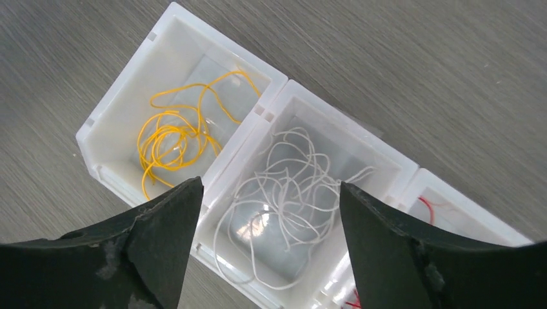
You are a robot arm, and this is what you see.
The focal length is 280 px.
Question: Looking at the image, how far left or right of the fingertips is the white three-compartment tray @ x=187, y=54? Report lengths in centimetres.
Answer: 9 cm left

